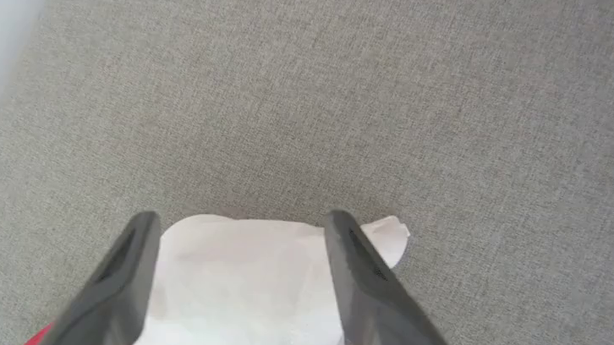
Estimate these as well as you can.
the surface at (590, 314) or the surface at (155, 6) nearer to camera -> The surface at (590, 314)
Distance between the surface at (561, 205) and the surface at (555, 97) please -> 51 millimeters
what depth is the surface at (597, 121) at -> 205 millimeters
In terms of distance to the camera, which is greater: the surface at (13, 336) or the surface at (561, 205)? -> The surface at (13, 336)
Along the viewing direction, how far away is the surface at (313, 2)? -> 231 millimeters
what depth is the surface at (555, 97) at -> 207 millimeters
